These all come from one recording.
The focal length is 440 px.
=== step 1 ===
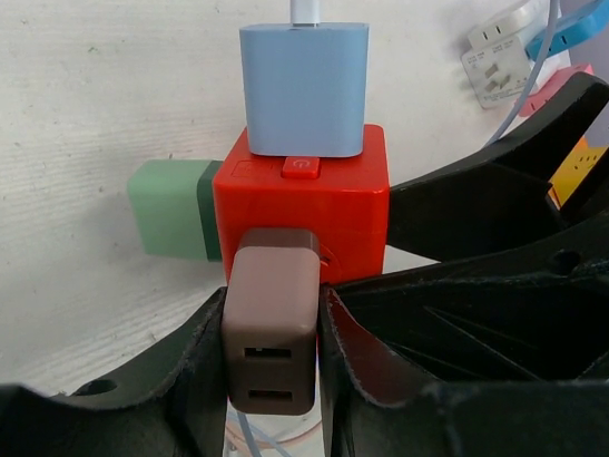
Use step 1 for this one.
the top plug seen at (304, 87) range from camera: 135 millimeters
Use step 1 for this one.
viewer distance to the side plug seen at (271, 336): 114 millimeters
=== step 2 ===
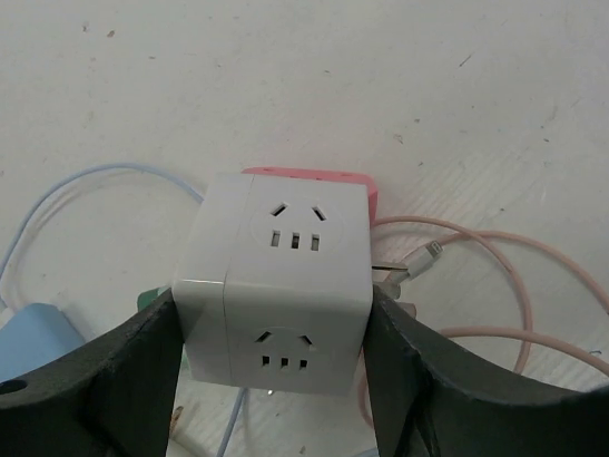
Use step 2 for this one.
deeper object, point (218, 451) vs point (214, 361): point (218, 451)
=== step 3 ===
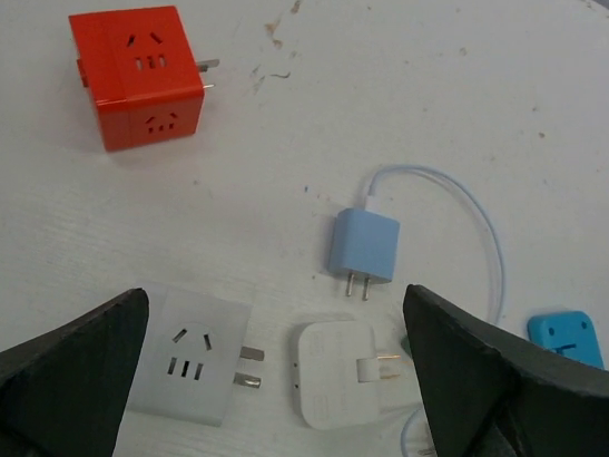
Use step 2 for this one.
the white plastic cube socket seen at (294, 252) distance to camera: 133 millimeters
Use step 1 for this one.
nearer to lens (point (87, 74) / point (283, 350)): point (283, 350)
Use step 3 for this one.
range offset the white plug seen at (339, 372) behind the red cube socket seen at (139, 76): 43 millimeters
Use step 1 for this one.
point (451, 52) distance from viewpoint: 418 millimeters
